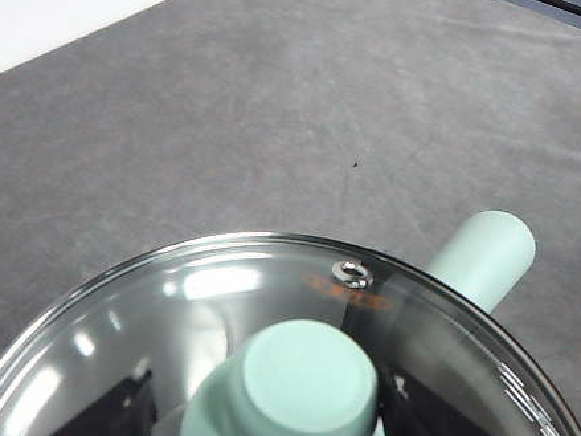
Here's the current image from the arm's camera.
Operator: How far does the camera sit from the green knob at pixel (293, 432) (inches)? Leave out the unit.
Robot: 4.3
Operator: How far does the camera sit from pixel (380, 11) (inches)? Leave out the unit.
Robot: 25.8
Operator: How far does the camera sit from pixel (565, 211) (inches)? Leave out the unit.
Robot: 17.9
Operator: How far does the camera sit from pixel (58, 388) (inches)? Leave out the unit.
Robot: 6.3
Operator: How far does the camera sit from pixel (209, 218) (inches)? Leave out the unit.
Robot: 16.0
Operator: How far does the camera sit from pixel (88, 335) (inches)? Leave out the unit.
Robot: 6.7
